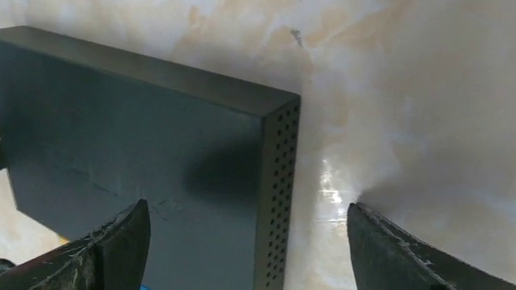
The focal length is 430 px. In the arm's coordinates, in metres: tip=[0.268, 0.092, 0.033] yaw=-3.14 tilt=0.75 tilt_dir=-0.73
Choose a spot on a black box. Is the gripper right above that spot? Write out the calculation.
Black box: pixel (128, 127)
Going straight down, the gripper lands at: (249, 211)
Gap right in the picture ≈ -0.051 m
Gap up in the picture ≈ 0.021 m
Picture right, in the arm's axes = (cos(yaw), sin(yaw)) = (cos(-3.14), sin(-3.14)) = (-1.000, -0.002)
Picture up, in the arm's axes = (-sin(yaw), cos(yaw)) = (0.002, -1.000)
Move = gap right * picture right + gap up * picture up = -0.051 * (-1.000, -0.002) + 0.021 * (0.002, -1.000) = (0.051, -0.021) m
New position = tip + move = (0.268, 0.092) + (0.051, -0.021) = (0.319, 0.071) m
Length of the move = sqrt(0.051^2 + (-0.021)^2) = 0.055 m
Lined up (within 0.02 m)? 0.055 >= 0.02, so no
